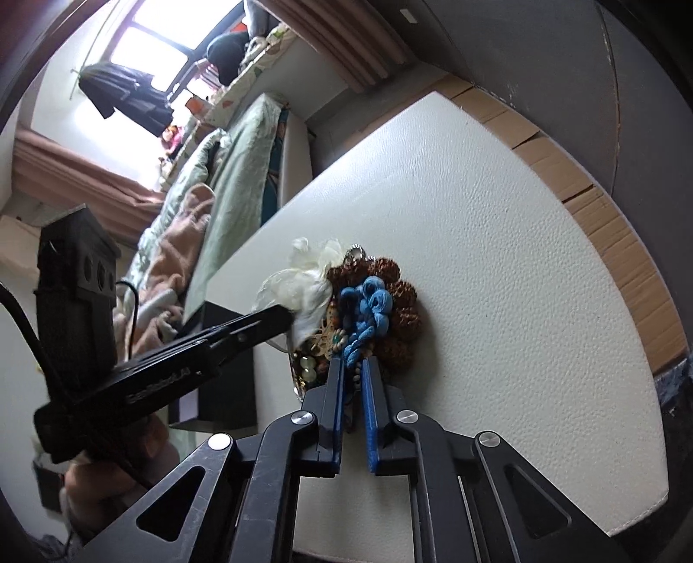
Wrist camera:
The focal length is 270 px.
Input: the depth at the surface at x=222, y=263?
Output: about 18.5 in
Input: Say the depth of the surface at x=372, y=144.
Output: about 9.4 in
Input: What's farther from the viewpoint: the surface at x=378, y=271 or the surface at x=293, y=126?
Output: the surface at x=293, y=126
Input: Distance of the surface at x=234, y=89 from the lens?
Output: about 44.8 in
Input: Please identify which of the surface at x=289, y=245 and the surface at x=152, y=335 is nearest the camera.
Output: the surface at x=289, y=245
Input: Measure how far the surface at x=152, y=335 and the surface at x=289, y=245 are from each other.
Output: about 13.8 in
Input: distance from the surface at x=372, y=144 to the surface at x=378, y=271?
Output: about 6.5 in
